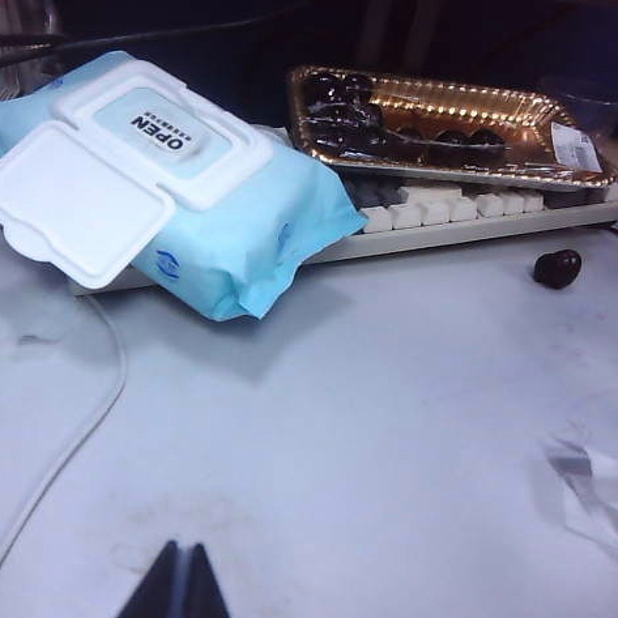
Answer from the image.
Q: What's the distance from the claw tips to the wipes near (x=602, y=485)?
Options: 10.7 in | 23.5 in | 51.6 in | 4.9 in
A: 10.7 in
